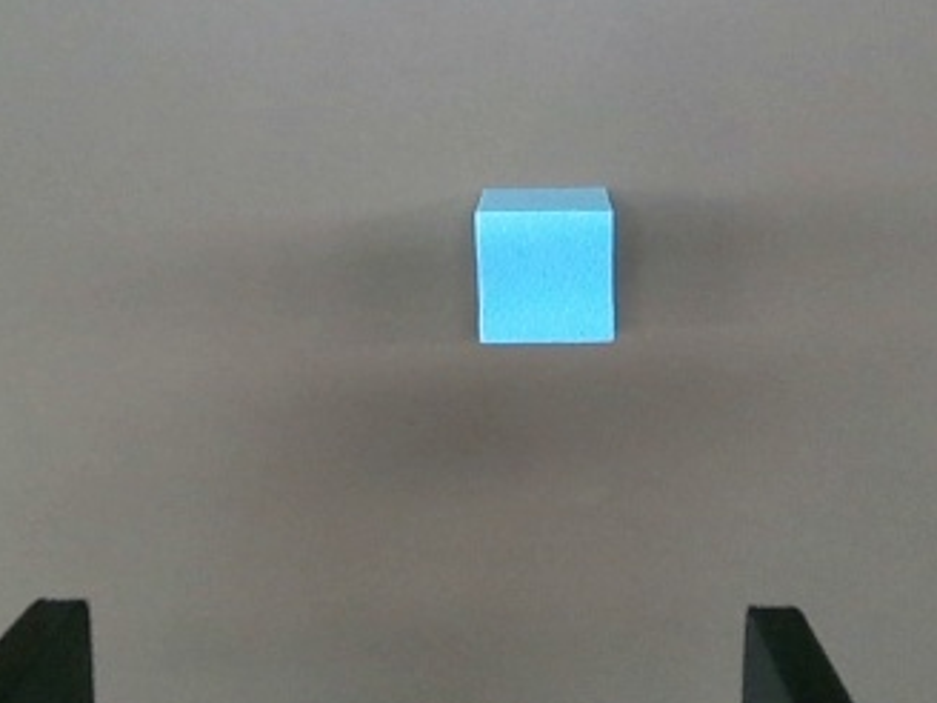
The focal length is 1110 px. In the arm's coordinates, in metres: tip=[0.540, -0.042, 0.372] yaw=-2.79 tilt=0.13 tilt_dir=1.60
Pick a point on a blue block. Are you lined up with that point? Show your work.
Blue block: at (544, 238)
Going straight down, the gripper lands at: (502, 171)
Offset right in the image: about 0.020 m
Offset up in the image: about -0.019 m
Image right, in the arm's axes = (cos(yaw), sin(yaw)) = (cos(-2.79), sin(-2.79)) = (-0.939, -0.344)
Image up, in the arm's axes = (-sin(yaw), cos(yaw)) = (0.344, -0.939)
Move = offset right * image right + offset up * image up = 0.020 * (-0.939, -0.344) + (-0.019) * (0.344, -0.939) = (-0.025, 0.011) m
New position = tip + move = (0.540, -0.042) + (-0.025, 0.011) = (0.515, -0.031) m
Distance to move = sqrt((-0.025)^2 + 0.011^2) = 0.027 m
Lined up (within 0.02 m)? 0.027 >= 0.02, so no
